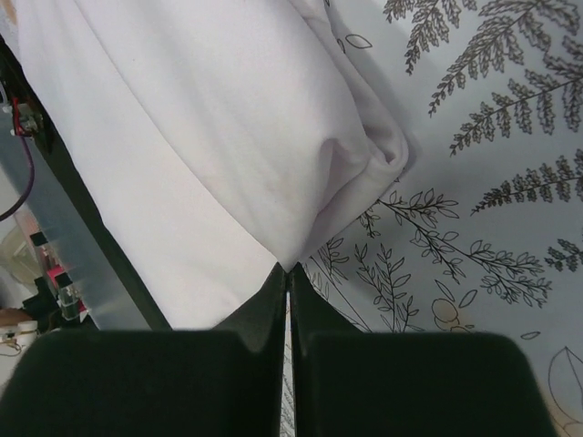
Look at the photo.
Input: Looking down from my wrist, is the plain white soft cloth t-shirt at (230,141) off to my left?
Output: yes
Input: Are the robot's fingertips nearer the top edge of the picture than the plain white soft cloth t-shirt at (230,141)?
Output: No.
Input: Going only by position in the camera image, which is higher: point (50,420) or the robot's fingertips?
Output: The robot's fingertips are higher in the camera image.
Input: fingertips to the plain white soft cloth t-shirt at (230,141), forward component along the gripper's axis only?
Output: About 2.5 centimetres, forward only.
